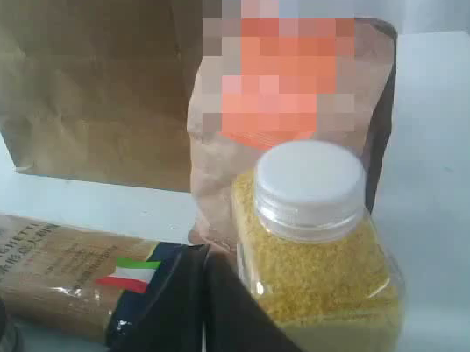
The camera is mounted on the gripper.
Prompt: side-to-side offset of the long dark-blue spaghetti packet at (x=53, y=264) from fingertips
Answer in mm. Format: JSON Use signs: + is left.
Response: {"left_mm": 116}

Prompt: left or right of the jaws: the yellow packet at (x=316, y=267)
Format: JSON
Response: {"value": "right"}

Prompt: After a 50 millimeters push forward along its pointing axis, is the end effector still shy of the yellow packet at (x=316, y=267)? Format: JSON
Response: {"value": false}

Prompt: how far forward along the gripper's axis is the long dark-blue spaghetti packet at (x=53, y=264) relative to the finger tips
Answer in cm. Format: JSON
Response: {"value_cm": 20.0}

